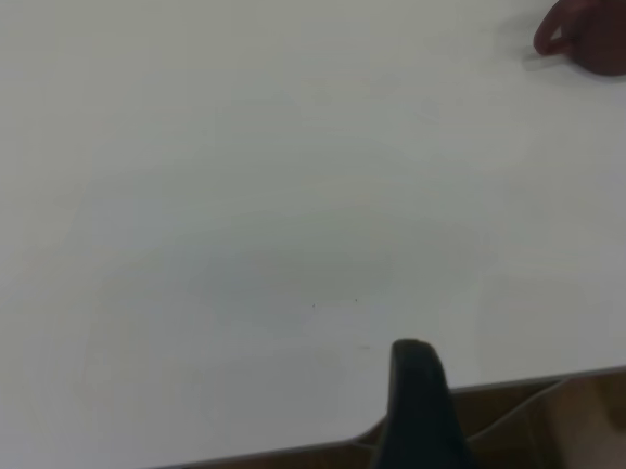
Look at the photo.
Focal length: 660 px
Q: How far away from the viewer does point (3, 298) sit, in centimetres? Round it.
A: ~49 centimetres.
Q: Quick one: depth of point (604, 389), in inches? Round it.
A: ~49 inches.
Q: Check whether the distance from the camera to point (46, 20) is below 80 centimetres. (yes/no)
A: Yes.
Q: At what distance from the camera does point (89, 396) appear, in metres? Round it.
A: ~0.46 metres.
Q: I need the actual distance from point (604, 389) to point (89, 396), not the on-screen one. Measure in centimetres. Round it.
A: ~107 centimetres.
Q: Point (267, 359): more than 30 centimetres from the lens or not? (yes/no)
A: Yes.
